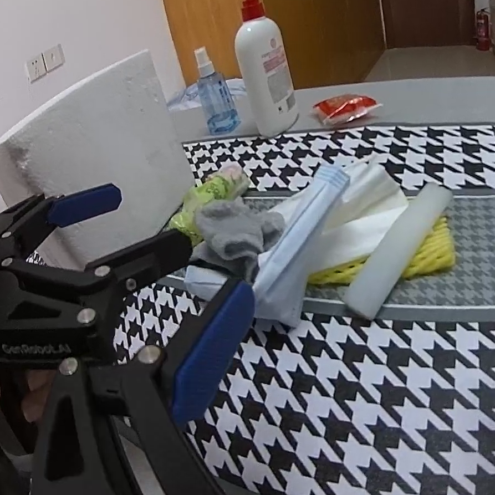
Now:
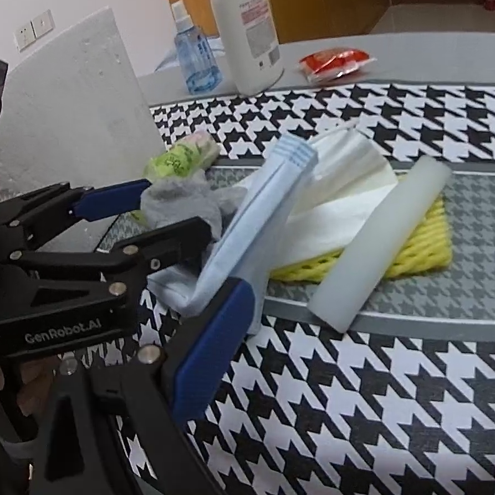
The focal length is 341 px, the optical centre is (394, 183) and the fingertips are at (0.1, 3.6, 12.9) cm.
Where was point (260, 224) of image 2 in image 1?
[307, 232]
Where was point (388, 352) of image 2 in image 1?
[408, 333]
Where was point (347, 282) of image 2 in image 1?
[373, 282]
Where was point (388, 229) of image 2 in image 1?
[403, 239]
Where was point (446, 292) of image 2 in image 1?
[452, 286]
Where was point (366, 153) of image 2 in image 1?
[383, 181]
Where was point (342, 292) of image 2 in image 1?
[369, 289]
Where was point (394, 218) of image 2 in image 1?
[408, 231]
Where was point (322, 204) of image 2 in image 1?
[349, 221]
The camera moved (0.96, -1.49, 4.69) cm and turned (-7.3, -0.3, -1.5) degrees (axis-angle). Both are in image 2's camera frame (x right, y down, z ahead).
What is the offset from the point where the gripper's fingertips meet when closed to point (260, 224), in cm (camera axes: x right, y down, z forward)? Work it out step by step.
Match in image 1: (307, 232)
Lens distortion: too large to triangulate
Depth: about 12.8 cm
Right of the camera: about -5.3 cm
Down from the camera: about 1.7 cm
Offset = (right, down, depth) - fingertips = (-5.3, 1.7, 12.8) - (0.1, 3.6, 12.9) = (-5.4, -1.9, -0.1) cm
Would closing now pinch that exact spot? no
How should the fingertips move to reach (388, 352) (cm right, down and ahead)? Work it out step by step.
Match in image 1: (408, 333)
Lens distortion: significant, but it mostly cancels in the depth
Without the rotation = (408, 333) rotated by (7.3, 0.3, 1.5) degrees = (406, 284)
Shift in y = 284 - 352 = -68 px
Pixels from centre = 284 - 183 = 101 px
Depth = (focal length * move down - pixels from centre * move ahead) / shift = (341 * (-1.49) - 101 * 4.69) / (-68) = (-508.09 - 473.69) / (-68) = -981.78 / (-68) = 14.4 cm
Right of the camera: about -0.2 cm
Down from the camera: about 7.9 cm
Offset = (right, down, depth) - fingertips = (-0.2, 7.9, 14.4) - (0.1, 3.6, 12.9) = (-0.3, 4.3, 1.5) cm
Would closing now pinch that exact spot? no
